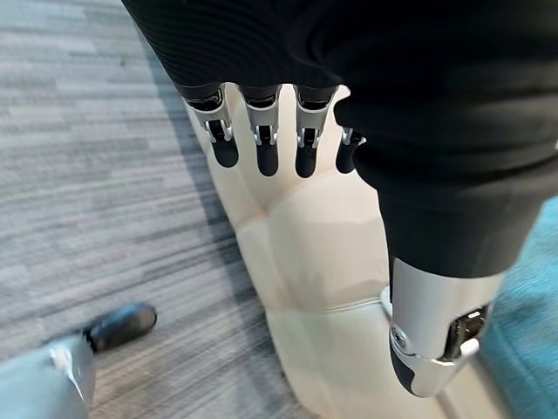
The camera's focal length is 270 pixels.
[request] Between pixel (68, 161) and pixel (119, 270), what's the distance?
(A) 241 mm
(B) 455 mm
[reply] A
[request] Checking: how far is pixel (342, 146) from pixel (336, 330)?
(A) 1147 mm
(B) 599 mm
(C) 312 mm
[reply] C
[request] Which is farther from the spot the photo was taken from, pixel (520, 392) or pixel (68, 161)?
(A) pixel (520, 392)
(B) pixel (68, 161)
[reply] B
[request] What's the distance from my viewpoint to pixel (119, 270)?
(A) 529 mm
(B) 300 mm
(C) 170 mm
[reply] A
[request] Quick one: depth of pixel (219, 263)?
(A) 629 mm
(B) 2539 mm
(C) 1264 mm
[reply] A
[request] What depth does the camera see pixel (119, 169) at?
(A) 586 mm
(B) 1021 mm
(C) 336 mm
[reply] A
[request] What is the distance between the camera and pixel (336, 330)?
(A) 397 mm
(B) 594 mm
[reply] A
